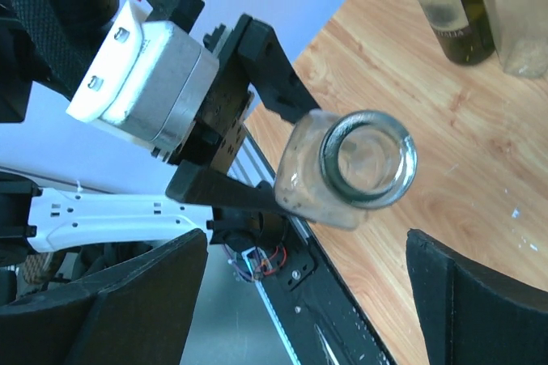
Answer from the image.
In the left-right direction, the bottle at x=457, y=16 is displaced from the claw by 15.8 centimetres right.
